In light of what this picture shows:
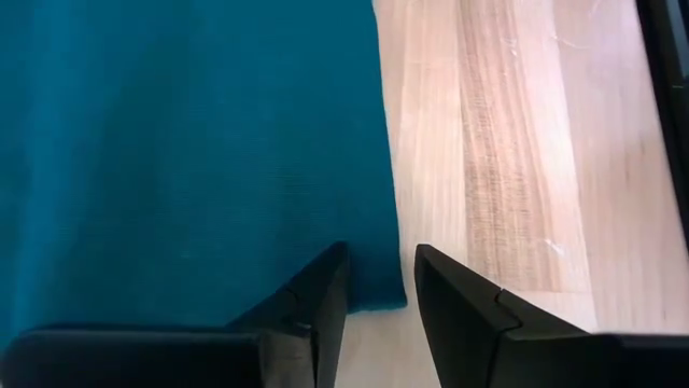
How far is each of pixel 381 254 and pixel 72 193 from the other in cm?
10.1

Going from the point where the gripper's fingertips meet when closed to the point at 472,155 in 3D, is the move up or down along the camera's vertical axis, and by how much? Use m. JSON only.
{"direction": "up", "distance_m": 0.034}

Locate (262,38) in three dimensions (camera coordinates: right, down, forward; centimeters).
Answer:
(-3.1, -5.8, 12.7)

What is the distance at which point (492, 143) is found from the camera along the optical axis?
0.424 ft

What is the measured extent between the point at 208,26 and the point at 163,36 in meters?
0.016

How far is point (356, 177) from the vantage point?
11.9 cm

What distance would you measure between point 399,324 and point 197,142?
0.089 metres

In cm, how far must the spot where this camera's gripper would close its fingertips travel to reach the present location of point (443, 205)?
3.0

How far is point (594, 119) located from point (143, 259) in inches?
6.83

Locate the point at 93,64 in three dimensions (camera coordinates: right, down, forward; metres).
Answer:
(-0.089, -0.047, 0.120)

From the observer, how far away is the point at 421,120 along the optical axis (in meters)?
0.127

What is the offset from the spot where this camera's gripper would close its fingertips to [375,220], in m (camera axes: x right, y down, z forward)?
(-0.001, -0.012, 0.006)

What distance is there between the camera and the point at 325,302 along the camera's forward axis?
0.224ft

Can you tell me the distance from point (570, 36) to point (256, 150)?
138 millimetres

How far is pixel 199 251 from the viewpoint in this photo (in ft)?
0.359

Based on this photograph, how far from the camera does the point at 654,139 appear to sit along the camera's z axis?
0.463 feet

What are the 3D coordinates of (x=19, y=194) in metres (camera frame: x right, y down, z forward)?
(-0.104, -0.001, 0.109)

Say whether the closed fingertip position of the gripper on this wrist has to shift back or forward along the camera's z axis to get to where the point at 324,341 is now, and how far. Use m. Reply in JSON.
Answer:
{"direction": "back", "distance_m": 0.042}

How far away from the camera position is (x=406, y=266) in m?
0.114

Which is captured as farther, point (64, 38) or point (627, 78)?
point (627, 78)

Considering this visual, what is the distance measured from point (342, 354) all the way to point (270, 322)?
5.4cm

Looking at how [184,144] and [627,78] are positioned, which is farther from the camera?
[627,78]

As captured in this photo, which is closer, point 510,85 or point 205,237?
point 205,237

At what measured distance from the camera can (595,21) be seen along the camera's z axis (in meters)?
0.150

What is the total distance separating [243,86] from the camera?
12.2 centimetres
